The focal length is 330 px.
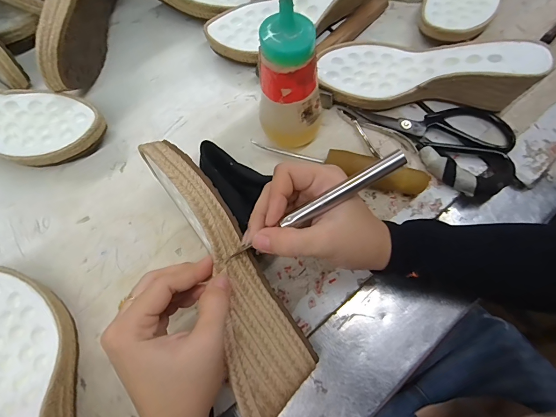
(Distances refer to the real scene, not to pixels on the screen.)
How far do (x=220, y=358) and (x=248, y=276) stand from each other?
0.07 m

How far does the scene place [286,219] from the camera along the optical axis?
0.24 m

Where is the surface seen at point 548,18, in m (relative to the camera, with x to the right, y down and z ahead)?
(0.357, -0.250, 0.406)

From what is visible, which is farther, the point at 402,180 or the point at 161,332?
the point at 402,180

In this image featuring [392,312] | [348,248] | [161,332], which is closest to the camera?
[348,248]

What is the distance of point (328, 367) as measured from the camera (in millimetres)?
298

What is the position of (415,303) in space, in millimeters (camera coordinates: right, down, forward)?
(136, 93, 312)

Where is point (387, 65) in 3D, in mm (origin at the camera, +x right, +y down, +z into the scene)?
(128, -165, 372)

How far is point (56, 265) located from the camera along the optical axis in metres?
0.33

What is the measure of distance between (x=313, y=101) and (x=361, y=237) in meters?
0.14

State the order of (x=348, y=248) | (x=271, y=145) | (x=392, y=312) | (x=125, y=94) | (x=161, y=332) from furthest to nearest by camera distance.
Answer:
(x=125, y=94), (x=271, y=145), (x=392, y=312), (x=161, y=332), (x=348, y=248)

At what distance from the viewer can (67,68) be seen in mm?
360

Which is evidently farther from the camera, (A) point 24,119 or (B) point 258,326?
(A) point 24,119

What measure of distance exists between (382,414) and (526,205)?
0.32m

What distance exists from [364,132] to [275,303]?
214mm

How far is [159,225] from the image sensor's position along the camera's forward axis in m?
0.34

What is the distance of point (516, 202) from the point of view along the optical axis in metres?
0.34

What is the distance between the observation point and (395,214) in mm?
328

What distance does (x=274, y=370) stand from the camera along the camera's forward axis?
243 millimetres

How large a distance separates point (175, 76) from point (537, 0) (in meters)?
0.50

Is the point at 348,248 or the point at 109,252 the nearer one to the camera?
the point at 348,248

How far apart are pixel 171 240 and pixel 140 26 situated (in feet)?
0.98

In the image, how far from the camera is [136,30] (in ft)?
1.45
